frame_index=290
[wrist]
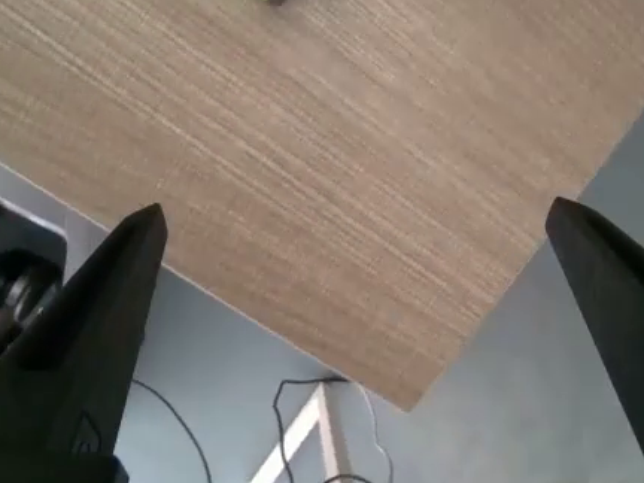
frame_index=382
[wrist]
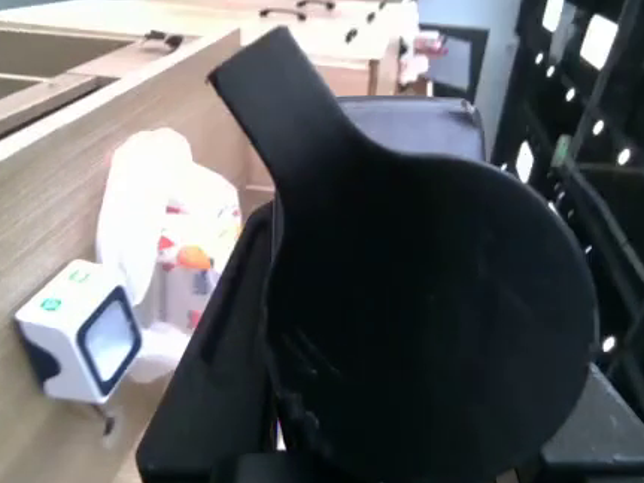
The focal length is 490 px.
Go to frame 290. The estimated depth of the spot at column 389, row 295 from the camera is 28 cm.
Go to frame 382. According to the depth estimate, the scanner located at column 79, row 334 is 44 cm from the camera.
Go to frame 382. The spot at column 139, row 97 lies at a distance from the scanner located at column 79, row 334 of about 29 cm.
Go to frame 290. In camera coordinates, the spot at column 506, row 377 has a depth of 110 cm.
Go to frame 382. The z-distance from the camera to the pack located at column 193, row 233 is 58 cm.
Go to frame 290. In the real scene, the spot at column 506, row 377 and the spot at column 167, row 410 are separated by 76 cm, point to point.
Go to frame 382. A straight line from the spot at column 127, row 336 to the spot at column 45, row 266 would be 11 cm long.
